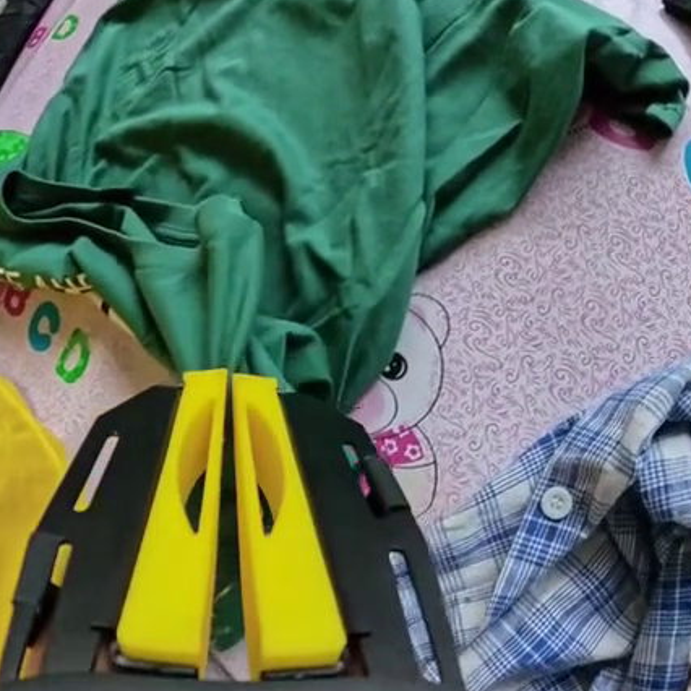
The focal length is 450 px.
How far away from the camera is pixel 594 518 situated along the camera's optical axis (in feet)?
0.74

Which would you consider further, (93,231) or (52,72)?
(52,72)

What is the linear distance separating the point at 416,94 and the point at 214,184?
17.9cm

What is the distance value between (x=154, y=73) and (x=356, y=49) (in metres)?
0.24

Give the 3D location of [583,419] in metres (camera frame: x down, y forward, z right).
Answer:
(0.040, 0.253, 0.140)

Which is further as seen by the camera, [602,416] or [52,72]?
[52,72]

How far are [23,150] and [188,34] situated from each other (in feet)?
0.95

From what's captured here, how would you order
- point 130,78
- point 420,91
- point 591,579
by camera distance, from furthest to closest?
point 130,78, point 420,91, point 591,579

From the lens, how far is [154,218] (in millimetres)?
371

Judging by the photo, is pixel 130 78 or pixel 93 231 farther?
pixel 130 78

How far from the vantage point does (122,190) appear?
359 mm

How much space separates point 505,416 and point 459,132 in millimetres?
196

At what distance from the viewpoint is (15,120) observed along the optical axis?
50.4 cm

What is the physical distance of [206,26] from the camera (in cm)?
41.2

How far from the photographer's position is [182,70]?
1.362 feet

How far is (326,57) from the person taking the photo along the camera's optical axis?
362 mm

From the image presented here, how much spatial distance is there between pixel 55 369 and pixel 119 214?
16.6cm

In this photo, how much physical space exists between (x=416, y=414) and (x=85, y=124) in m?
0.46

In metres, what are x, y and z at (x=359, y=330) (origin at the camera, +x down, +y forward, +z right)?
(-0.009, 0.277, 0.009)

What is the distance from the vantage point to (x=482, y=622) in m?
0.23

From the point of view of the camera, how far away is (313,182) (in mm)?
341

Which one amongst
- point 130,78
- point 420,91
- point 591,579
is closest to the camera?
point 591,579

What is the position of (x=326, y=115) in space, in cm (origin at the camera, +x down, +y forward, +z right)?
(-18.8, 35.4, -0.7)
